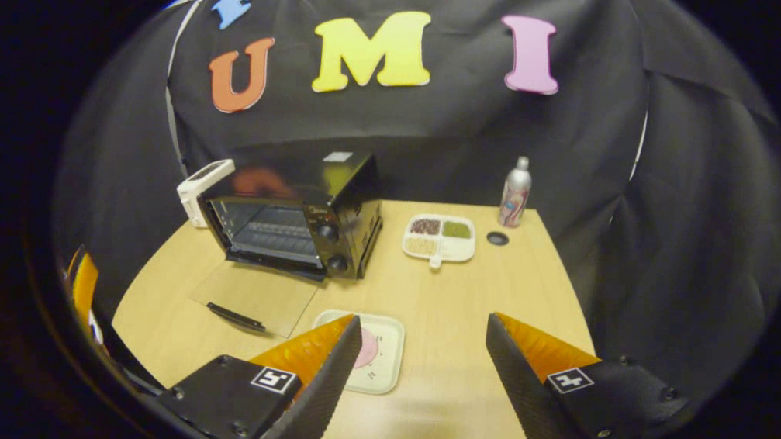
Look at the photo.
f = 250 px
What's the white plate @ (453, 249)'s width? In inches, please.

6.4in

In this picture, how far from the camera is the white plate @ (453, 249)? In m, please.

0.535m

